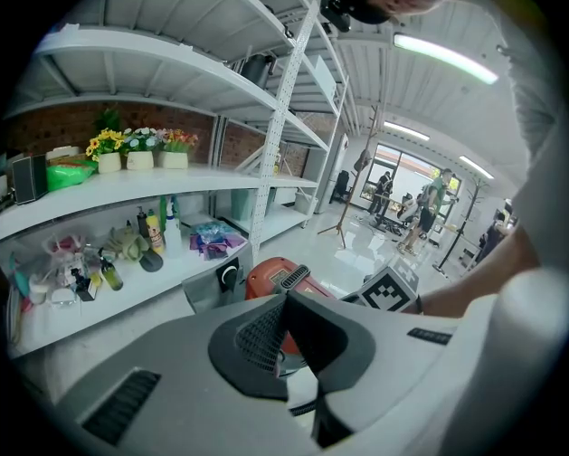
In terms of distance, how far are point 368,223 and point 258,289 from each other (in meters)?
3.48

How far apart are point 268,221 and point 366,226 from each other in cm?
238.5

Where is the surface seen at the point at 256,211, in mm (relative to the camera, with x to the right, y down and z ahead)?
(-170, -102, 818)

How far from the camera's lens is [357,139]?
3.92 meters

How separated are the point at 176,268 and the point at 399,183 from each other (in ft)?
19.58

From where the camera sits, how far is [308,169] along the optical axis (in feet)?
7.74

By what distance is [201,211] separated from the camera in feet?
3.66

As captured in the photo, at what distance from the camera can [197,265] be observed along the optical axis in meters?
0.61

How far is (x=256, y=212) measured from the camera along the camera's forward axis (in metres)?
0.82

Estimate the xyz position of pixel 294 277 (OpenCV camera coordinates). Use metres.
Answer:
(0.024, 0.121, 0.324)

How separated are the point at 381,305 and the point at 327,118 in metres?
3.42

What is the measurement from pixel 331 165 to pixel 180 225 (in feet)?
7.38

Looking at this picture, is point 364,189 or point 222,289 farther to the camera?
point 364,189

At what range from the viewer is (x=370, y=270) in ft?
4.12

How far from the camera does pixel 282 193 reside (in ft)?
7.08

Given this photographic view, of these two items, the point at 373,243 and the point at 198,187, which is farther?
the point at 373,243

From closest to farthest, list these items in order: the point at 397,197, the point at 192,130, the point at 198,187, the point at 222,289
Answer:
the point at 222,289, the point at 198,187, the point at 192,130, the point at 397,197

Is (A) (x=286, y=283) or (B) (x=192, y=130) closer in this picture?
(A) (x=286, y=283)

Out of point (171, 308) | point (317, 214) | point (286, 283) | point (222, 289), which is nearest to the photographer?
point (286, 283)

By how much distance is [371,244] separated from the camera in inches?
74.25

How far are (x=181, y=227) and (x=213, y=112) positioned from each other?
2.848 ft

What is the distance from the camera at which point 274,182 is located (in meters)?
0.86

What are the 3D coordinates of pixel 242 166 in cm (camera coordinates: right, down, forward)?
(-26.2, -38.5, 80.4)
